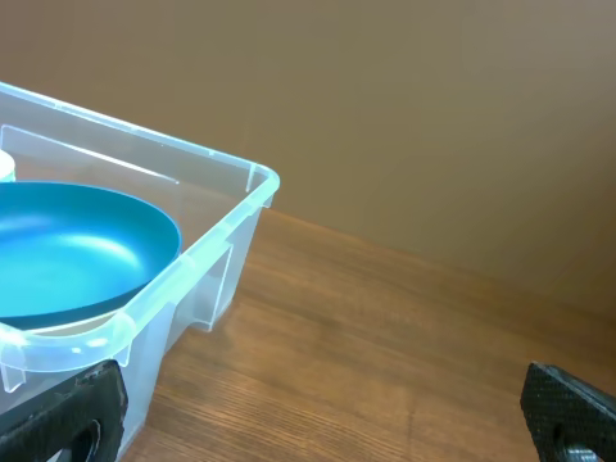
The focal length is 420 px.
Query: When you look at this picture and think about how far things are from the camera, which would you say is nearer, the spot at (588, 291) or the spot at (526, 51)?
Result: The spot at (526, 51).
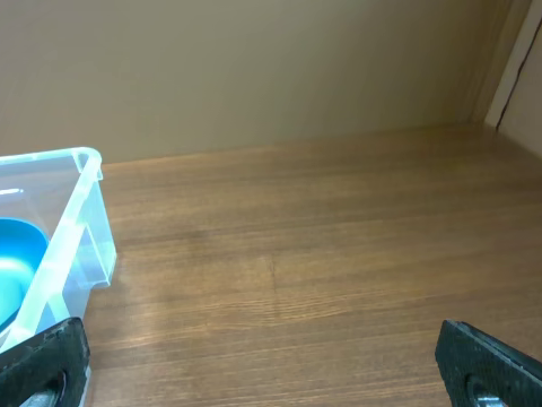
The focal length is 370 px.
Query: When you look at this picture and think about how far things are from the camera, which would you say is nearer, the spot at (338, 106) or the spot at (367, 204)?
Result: The spot at (367, 204).
